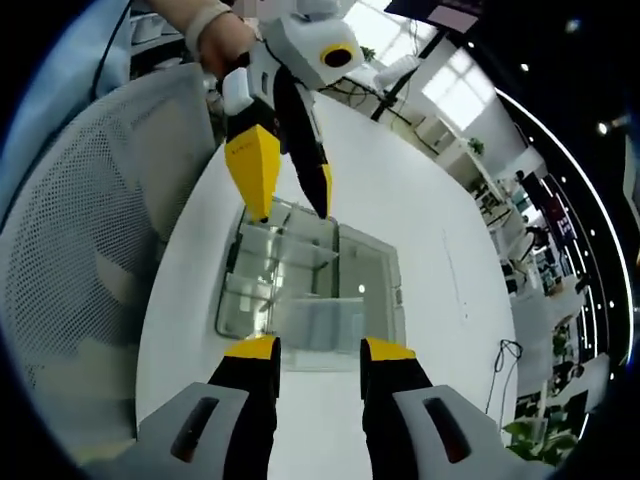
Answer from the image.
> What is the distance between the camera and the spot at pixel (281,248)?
Somewhere near 232 millimetres.
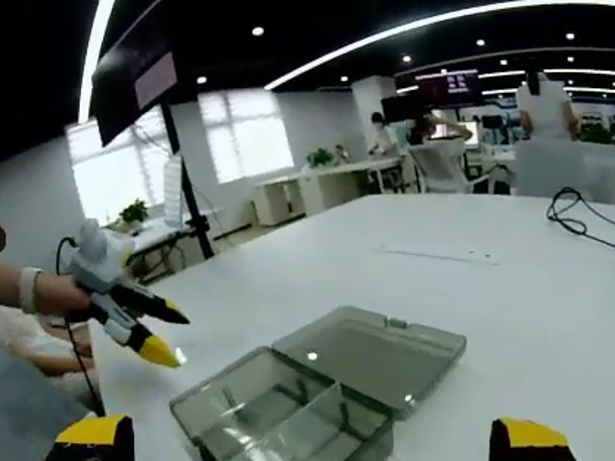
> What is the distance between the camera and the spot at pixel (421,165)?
Somewhere near 2211 millimetres.
